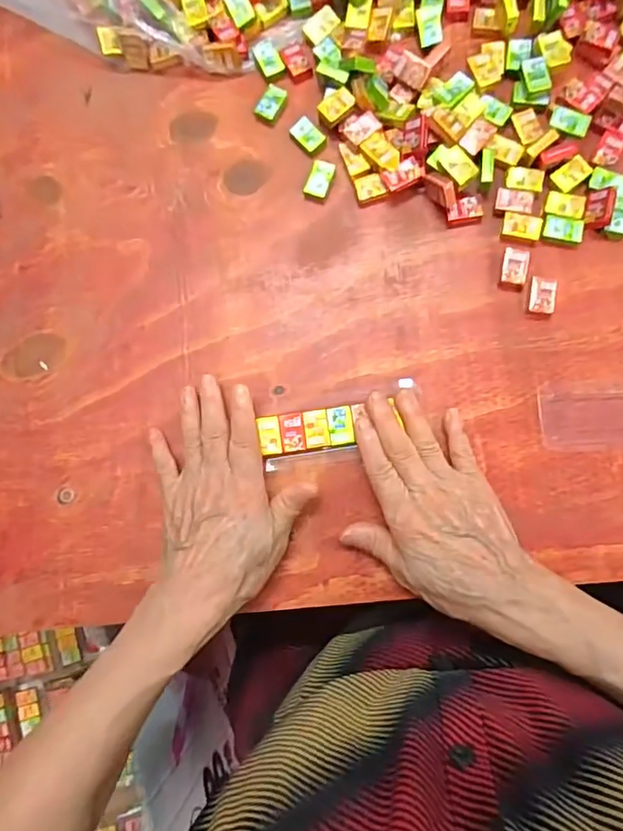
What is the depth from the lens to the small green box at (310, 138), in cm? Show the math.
Edge pixels: (295, 122), (321, 149)
Real size across the line of sight ≈ 2.8 cm
Size in the image = √((321 − 295)² + (149 − 122)²) = 37 px
Focal length ≈ 530 px
Depth = focal length × real size / size in the image = 530 × 2.8 / 37 = 40.1 cm
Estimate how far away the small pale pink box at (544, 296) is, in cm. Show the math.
Edge pixels: (544, 278), (539, 315)
Real size across the line of sight ≈ 2.5 cm
Size in the image = √((544 − 539)² + (315 − 278)²) = 37 px
Depth = focal length × real size / size in the image = 530 × 2.5 / 37 = 35.8 cm
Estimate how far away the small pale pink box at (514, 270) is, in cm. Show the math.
Edge pixels: (517, 247), (511, 288)
Real size across the line of sight ≈ 2.8 cm
Size in the image = √((517 − 511)² + (288 − 247)²) = 41 px
Depth = focal length × real size / size in the image = 530 × 2.8 / 41 = 36.2 cm
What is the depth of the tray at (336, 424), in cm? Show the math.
Edge pixels: (257, 430), (416, 387)
Real size across the line of sight ≈ 11.2 cm
Size in the image = √((416 − 257)² + (430 − 387)²) = 165 px
Depth = focal length × real size / size in the image = 530 × 11.2 / 165 = 36.0 cm
